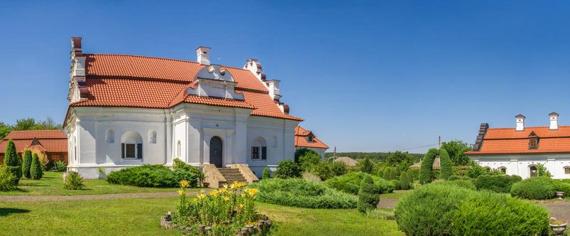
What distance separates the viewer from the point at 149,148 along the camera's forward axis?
1182 inches

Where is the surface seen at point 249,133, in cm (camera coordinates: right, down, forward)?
(-242, 104, 3306)

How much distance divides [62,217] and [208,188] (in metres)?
12.5

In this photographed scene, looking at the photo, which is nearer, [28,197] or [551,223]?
[551,223]

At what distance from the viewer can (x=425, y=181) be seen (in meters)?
34.8

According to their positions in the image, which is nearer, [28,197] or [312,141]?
[28,197]

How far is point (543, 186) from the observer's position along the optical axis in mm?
24460

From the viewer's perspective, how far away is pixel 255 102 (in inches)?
1358

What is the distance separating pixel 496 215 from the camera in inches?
468

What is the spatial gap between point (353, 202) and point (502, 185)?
45.2ft

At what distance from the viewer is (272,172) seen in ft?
110

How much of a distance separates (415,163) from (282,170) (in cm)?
4135

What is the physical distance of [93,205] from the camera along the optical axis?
1621 cm

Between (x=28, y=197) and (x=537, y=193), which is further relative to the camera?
(x=537, y=193)

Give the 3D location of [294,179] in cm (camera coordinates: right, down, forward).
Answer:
(43, 267, 2109)

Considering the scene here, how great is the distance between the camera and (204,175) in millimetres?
26532

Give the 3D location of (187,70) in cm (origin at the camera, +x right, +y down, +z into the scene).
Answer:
(-688, -331, 3409)

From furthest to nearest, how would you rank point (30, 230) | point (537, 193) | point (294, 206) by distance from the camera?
point (537, 193) > point (294, 206) > point (30, 230)

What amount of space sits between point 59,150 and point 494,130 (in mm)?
46464

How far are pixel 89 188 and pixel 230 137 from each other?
9.52 metres

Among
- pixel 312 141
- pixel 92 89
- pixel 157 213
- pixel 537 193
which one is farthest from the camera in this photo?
pixel 312 141

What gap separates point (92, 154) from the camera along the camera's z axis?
28345mm

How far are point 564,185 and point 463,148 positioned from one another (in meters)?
34.6
